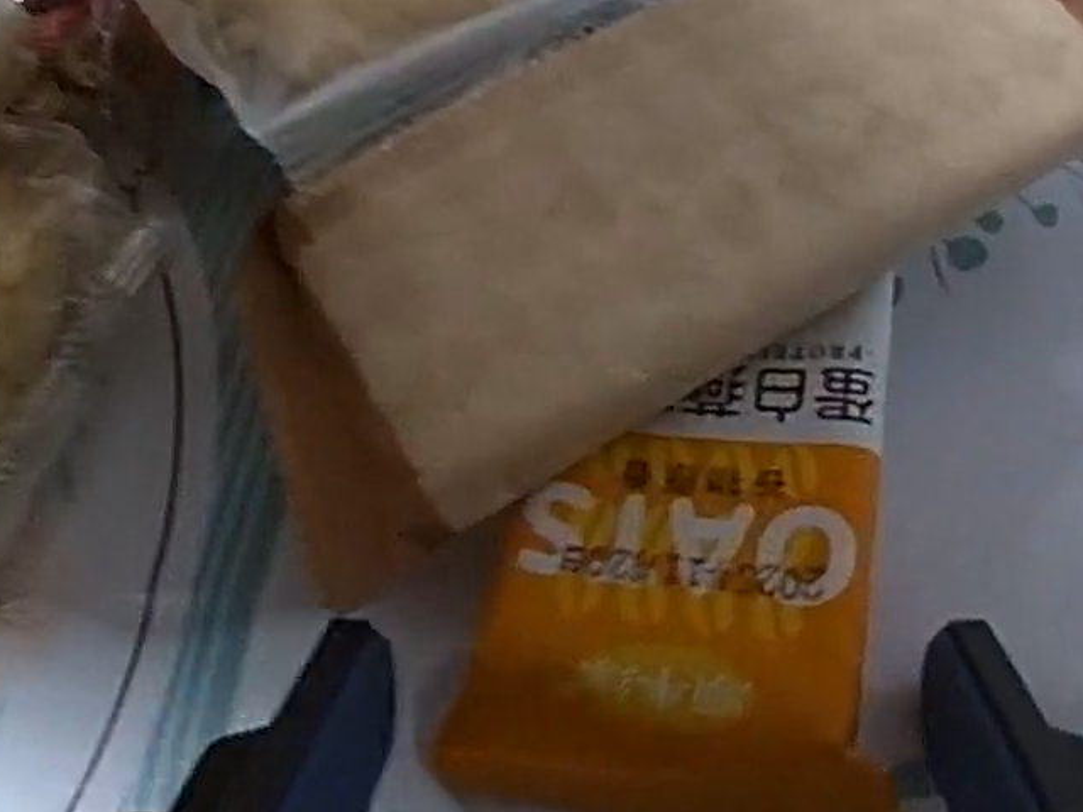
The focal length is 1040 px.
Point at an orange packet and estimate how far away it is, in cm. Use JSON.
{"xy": [681, 638], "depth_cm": 11.0}
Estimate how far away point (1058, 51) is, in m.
0.129
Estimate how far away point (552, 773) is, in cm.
11.1
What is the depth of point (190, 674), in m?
0.131
